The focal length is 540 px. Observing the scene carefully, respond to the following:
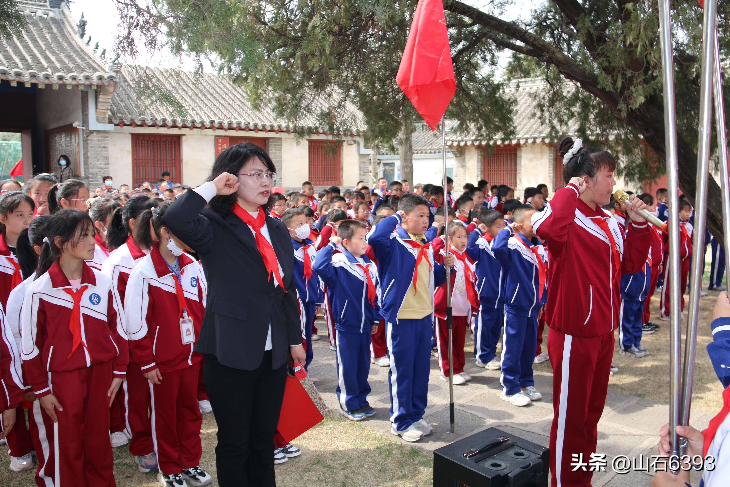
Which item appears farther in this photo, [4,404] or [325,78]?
[325,78]

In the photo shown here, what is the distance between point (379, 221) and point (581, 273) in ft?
4.73

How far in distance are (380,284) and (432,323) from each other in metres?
0.47

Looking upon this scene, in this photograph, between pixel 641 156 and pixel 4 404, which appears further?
pixel 641 156

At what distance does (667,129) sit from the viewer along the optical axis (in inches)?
60.1

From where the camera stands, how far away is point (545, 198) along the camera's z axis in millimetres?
10688

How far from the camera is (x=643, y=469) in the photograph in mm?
2273

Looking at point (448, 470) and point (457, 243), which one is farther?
point (457, 243)

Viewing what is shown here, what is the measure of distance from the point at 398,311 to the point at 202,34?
2.38 meters

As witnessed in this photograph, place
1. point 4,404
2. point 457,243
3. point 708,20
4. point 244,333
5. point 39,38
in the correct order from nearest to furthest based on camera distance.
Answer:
point 708,20
point 244,333
point 4,404
point 457,243
point 39,38

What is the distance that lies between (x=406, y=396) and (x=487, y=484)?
5.01ft

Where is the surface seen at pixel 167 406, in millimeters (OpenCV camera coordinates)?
(-1143, 945, 3152)

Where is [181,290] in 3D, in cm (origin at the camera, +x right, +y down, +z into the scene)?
(-109, 28, 323)

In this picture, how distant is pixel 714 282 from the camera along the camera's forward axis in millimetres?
9305

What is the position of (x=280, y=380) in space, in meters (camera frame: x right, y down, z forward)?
(-0.38, 0.61, 2.43)

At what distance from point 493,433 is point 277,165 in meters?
12.4

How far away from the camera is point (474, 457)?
250cm

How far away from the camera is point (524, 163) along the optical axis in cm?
1783

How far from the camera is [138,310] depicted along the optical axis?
303 cm

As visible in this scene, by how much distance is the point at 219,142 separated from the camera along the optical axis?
1370 cm

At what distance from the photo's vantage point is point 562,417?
296 centimetres

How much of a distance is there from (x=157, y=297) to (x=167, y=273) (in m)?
0.15

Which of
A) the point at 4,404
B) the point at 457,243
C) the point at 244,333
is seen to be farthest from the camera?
the point at 457,243
